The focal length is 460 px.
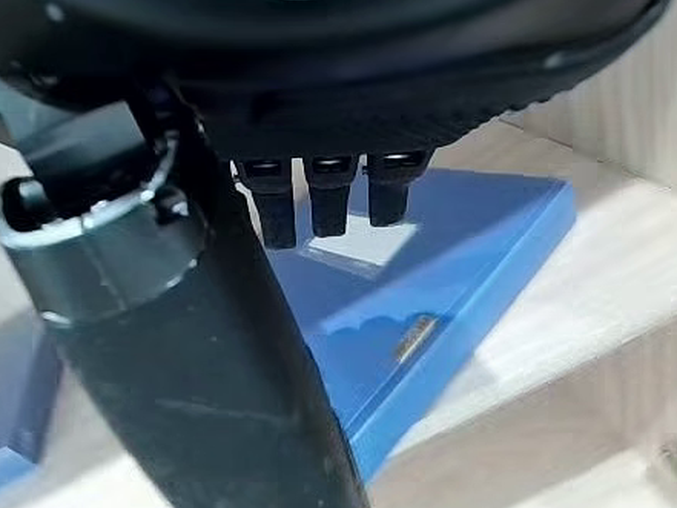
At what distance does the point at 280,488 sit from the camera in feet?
0.28

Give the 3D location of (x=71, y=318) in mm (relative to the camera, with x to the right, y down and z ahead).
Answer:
(-35, 8, 56)

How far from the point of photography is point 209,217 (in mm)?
63

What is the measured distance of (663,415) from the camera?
41.1cm

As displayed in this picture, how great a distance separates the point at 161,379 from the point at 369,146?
0.05 metres

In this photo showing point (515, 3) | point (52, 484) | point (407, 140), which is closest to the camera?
point (515, 3)

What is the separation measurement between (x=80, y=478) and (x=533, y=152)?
0.38 meters

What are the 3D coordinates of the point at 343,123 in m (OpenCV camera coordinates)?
(0.000, -0.019, 0.069)

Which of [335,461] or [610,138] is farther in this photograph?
[610,138]

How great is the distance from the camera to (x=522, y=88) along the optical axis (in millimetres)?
63

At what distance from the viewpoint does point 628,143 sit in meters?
0.29

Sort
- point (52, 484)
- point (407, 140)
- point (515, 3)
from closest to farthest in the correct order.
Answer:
point (515, 3)
point (407, 140)
point (52, 484)

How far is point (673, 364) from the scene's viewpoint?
365mm

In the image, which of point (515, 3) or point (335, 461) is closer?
point (515, 3)

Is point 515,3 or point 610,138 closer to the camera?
point 515,3

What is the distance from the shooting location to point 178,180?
58mm

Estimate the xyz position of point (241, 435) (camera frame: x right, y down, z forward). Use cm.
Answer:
(-1.6, 3.0, 7.4)

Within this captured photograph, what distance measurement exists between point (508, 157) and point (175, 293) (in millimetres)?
343

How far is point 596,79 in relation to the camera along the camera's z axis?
0.29 metres

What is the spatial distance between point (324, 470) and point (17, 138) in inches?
3.08

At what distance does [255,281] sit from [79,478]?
0.29 m

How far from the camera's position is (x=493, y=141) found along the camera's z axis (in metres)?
0.38
